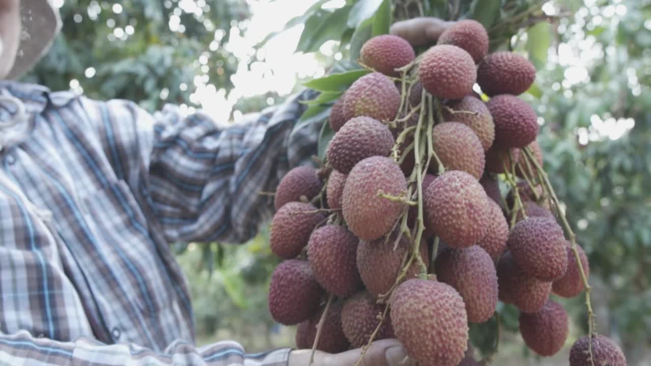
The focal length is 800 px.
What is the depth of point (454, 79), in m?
0.410
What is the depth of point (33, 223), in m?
0.526
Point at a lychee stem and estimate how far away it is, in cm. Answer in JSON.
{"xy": [420, 189], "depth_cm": 37.7}
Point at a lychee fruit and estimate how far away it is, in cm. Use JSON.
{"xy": [368, 199], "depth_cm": 37.0}
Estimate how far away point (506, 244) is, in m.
0.426
